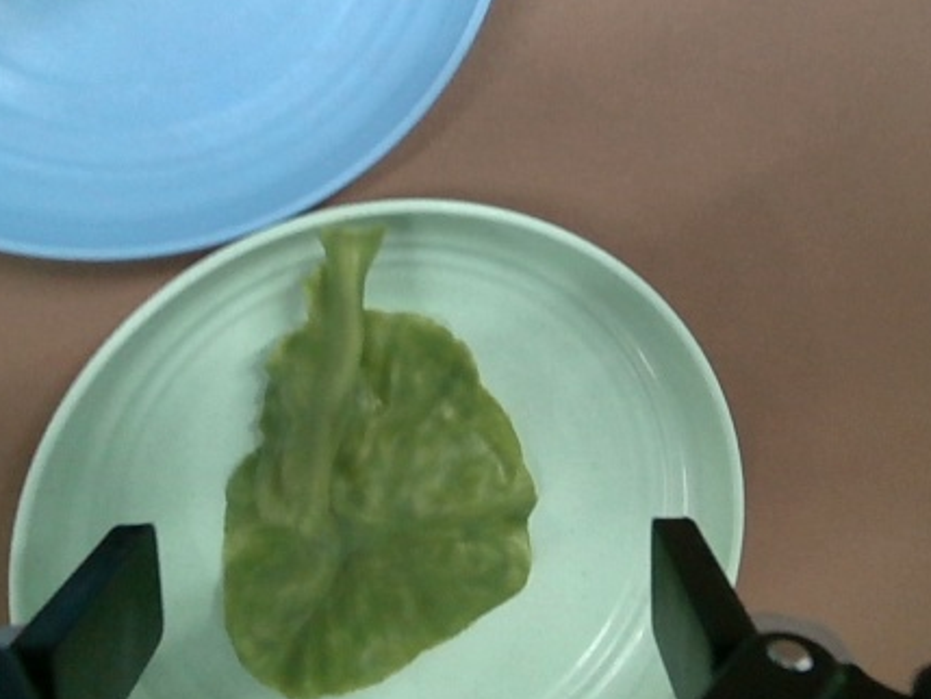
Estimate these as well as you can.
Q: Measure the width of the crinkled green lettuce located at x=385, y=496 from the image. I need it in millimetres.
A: About 79mm
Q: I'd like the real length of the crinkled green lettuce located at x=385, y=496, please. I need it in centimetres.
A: About 12.7cm
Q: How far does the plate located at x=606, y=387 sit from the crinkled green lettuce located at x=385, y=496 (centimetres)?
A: About 6.9cm
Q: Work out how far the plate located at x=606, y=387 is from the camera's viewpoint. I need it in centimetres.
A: About 24.0cm
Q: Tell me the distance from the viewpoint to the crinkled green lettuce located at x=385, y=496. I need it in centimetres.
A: About 23.0cm
